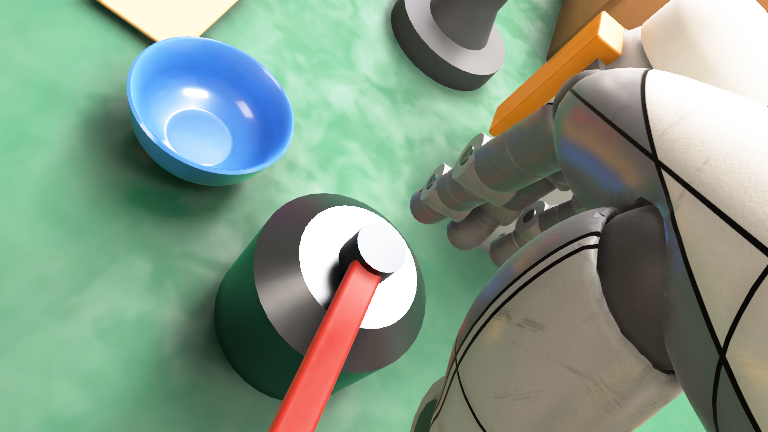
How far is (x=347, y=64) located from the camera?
1.438ft

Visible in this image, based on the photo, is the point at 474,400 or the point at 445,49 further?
the point at 445,49

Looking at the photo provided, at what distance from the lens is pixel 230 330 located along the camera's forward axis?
279 millimetres

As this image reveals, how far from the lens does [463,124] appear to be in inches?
18.76

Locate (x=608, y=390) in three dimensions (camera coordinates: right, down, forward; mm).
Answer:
(32, 25, 83)

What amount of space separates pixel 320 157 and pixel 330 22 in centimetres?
12.9

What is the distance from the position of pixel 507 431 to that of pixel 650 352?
0.03 meters

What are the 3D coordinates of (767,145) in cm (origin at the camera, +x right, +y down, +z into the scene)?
(4.9, -0.9, 7.5)

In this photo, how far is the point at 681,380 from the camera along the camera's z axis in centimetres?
7.1

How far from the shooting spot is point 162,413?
26.6cm

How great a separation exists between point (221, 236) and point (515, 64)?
357 mm

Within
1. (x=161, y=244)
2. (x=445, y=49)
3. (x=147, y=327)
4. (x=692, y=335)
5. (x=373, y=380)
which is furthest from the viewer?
(x=445, y=49)

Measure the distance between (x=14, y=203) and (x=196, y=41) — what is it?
0.12 metres

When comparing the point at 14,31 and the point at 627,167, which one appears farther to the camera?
the point at 14,31

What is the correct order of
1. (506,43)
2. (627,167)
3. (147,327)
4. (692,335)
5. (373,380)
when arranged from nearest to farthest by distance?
(692,335) < (627,167) < (147,327) < (373,380) < (506,43)

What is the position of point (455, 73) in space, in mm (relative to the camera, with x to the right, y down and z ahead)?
(58, -115, 475)

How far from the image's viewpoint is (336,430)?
11.96 inches

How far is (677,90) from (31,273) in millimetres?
270

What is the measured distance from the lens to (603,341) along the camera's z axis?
0.266 feet

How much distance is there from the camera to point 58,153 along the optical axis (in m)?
0.30

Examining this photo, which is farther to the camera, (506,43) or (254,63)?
(506,43)

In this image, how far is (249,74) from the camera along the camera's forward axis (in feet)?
1.12

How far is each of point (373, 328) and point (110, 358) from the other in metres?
0.12
